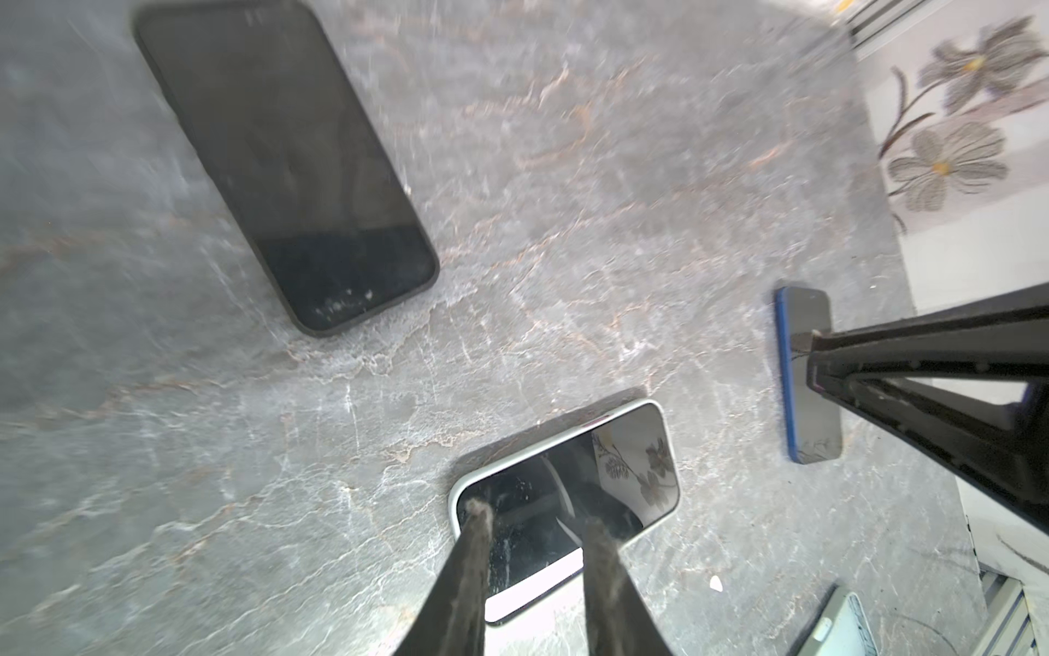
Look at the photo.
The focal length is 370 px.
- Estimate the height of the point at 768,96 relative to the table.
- The point at 768,96 is 0.0 centimetres above the table.
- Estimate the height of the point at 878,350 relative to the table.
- Measured up from the table, the point at 878,350 is at 13.9 centimetres.
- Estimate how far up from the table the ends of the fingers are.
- To bring its tips level with the table, the hand must descend 11.3 centimetres.
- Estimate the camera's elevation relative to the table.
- The lens's height over the table is 20.4 centimetres.
